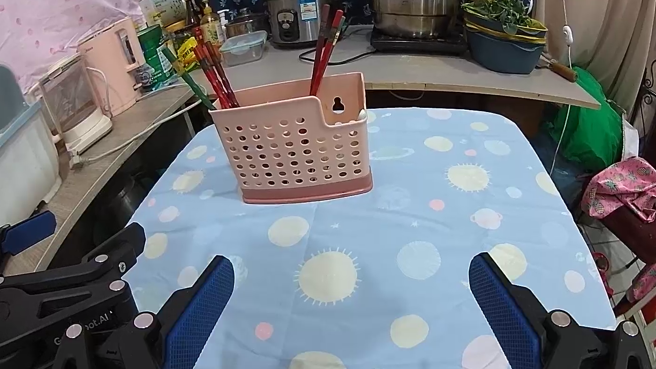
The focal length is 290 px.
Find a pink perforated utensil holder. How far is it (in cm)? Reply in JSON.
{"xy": [293, 147], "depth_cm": 33.7}
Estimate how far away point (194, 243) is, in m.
0.34
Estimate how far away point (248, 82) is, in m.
0.68
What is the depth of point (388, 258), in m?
0.31
